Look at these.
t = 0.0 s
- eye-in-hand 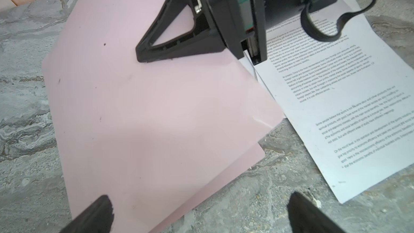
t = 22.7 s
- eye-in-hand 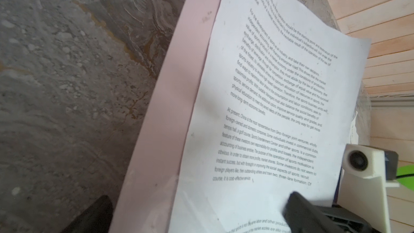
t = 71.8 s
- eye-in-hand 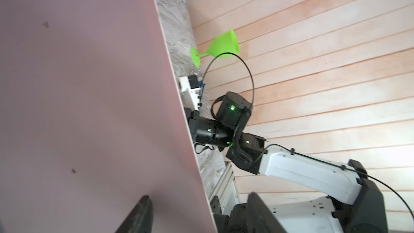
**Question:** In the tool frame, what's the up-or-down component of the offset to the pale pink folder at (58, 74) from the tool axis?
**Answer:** up by 5.2 centimeters

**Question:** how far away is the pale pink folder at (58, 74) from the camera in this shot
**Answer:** 11.0 centimeters

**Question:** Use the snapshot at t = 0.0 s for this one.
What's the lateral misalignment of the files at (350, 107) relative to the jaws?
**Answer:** right by 22.7 centimeters

